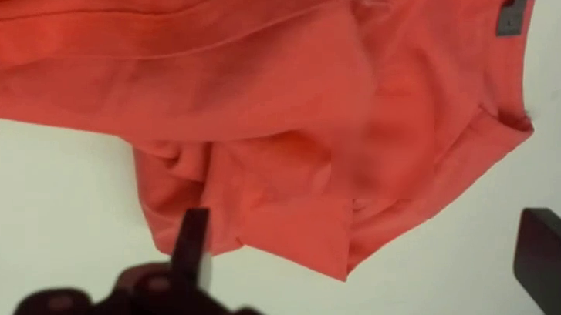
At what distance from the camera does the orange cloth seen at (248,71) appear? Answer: 241 mm.
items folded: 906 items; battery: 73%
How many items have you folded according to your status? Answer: I have folded 906 items.
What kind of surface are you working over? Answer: A plain, pale flat surface
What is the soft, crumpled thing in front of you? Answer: A red piece of fabric, possibly a garment
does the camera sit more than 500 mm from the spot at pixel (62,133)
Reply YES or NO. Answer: NO.
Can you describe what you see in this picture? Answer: A crumpled red cloth with a small grey tag lies on a pale surface, with dark gripper parts showing at the lower edges.
